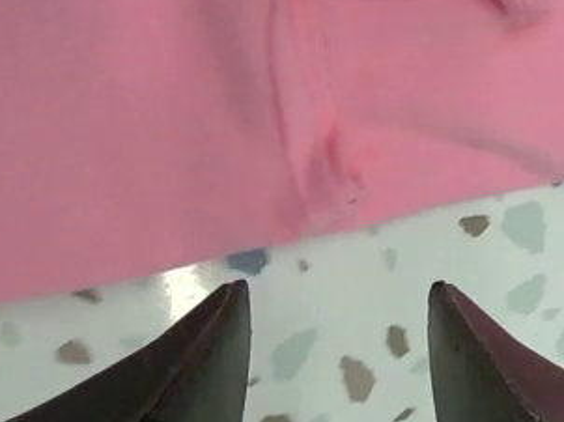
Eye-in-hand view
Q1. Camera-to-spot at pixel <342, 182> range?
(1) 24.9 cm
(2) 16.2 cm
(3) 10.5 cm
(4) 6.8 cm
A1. 1

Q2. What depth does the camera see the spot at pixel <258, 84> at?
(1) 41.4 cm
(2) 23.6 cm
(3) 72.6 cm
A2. 2

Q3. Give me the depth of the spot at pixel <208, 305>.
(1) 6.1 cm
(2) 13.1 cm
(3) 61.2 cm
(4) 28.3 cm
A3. 2

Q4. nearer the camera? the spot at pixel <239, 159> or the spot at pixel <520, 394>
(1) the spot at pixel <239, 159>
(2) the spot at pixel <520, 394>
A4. 2

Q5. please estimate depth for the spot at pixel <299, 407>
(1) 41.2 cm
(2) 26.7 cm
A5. 2

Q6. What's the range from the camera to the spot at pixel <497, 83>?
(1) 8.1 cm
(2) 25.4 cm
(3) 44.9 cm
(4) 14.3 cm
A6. 2

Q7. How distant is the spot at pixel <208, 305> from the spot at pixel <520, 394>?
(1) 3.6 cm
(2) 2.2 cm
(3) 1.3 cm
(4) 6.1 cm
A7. 4

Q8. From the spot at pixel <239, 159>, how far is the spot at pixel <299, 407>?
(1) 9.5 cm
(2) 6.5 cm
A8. 1

